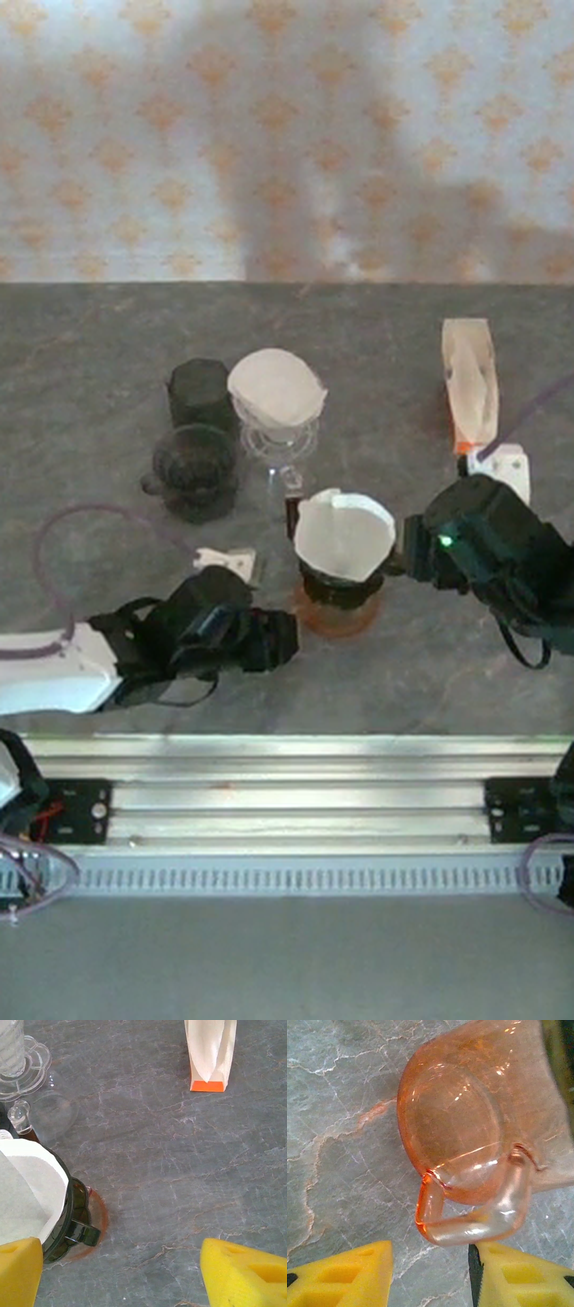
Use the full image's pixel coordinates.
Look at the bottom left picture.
Prompt: How much space is there between your fingertips and the upright filter packet at (x=212, y=1050)? Use inches. Just the number.
Response: 12.5

